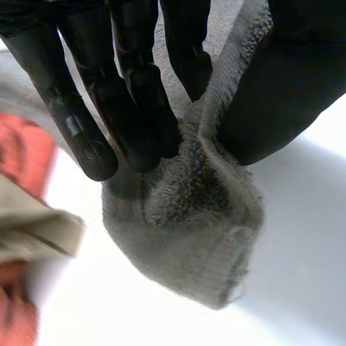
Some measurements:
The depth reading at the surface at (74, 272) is 233 millimeters.
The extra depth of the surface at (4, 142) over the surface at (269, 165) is 135 millimeters.
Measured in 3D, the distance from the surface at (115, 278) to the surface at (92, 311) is 33 millimeters.
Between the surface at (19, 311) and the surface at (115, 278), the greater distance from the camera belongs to the surface at (19, 311).
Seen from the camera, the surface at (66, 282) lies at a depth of 234 millimeters.
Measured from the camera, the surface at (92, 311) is 214 millimeters away.
